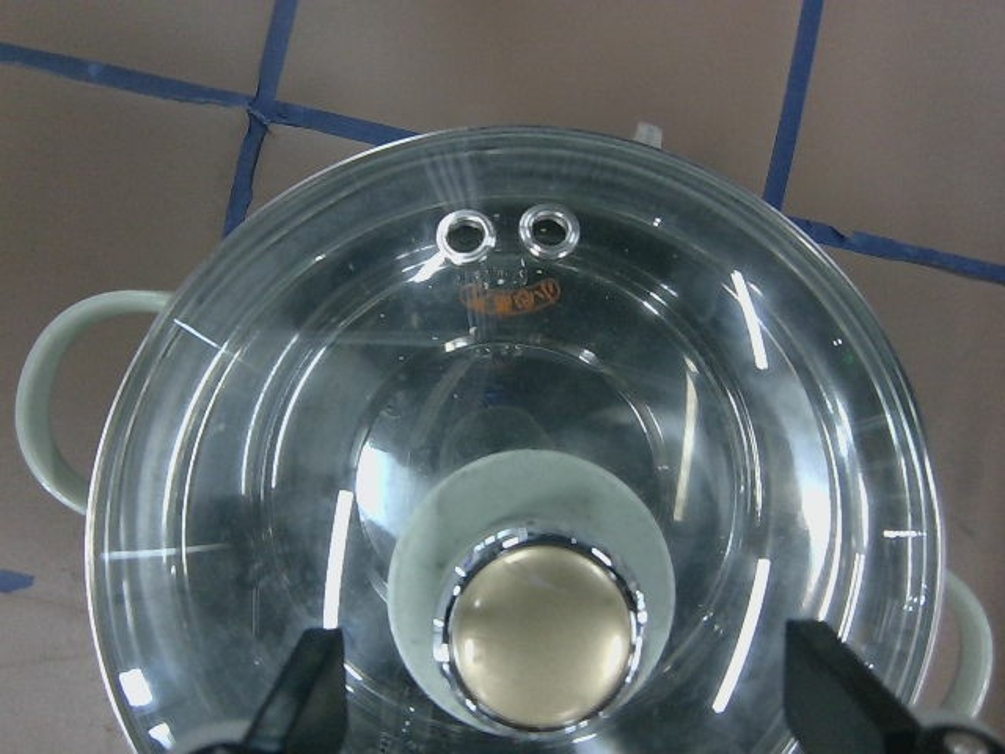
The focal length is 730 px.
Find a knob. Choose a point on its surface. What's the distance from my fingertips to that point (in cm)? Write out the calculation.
Where the fingertips would meet: pixel (561, 645), depth ~ 16.0 cm
Knob: pixel (544, 632), depth ~ 14.4 cm
Ahead = object depth - fingertip depth = 14.4 - 16.0 = -1.6 cm
Right of the fingertips ~ -0.4 cm
Down from the fingertips ~ -0.8 cm
Straight-line distance = sqrt(ahead**2 + right**2 + down**2) = sqrt((-1.6)**2 + (-0.4)**2 + (-0.8)**2) = 1.8 cm
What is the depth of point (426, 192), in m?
0.206
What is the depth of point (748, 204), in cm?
19.6
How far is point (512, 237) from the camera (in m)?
0.216
